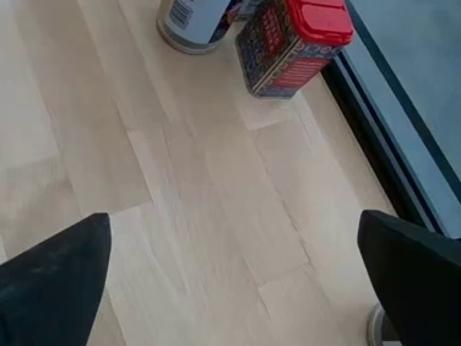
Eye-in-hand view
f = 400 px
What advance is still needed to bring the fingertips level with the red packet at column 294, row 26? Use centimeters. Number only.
18.9
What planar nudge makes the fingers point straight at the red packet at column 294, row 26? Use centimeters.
right by 5.7, up by 5.1
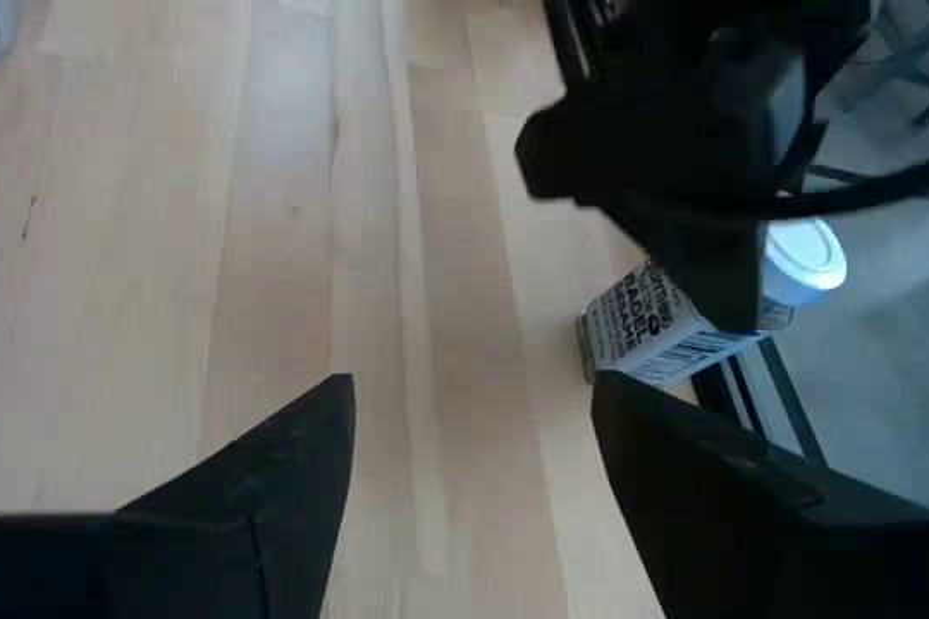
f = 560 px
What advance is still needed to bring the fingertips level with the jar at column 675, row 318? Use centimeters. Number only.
11.2
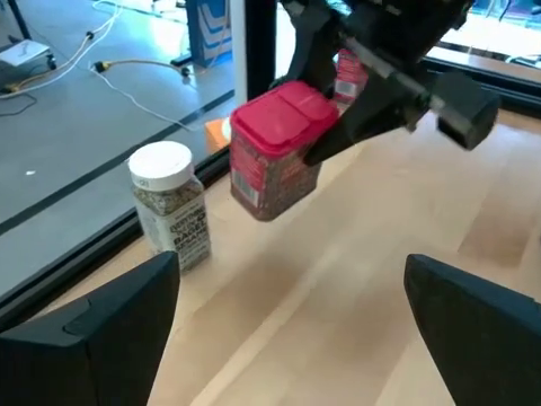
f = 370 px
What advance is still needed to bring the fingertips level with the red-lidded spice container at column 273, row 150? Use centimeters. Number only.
11.9
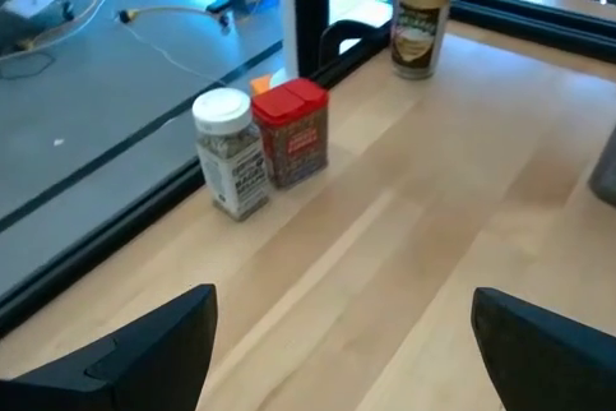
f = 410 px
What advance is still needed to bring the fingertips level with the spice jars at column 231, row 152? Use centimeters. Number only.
23.1
